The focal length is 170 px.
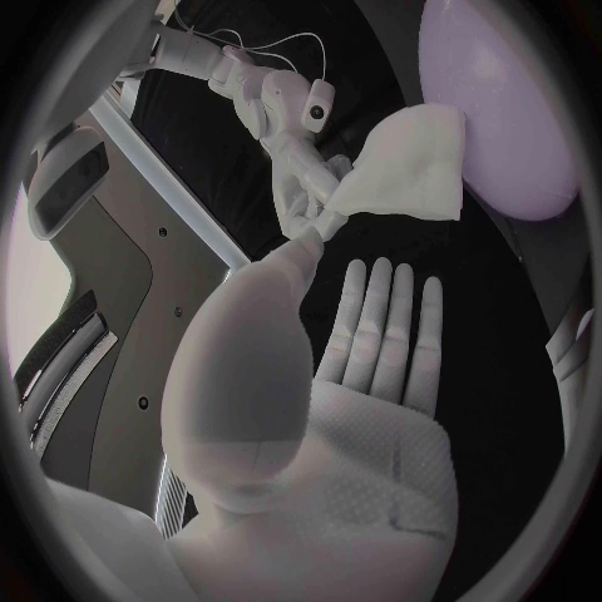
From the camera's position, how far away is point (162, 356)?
2.805 ft

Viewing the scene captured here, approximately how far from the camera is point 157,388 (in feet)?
2.520

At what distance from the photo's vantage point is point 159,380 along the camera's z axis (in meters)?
0.797

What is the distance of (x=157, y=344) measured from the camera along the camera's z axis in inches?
33.30

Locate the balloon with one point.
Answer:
[502,114]

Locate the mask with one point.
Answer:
[408,169]

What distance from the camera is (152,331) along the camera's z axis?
83.6 centimetres
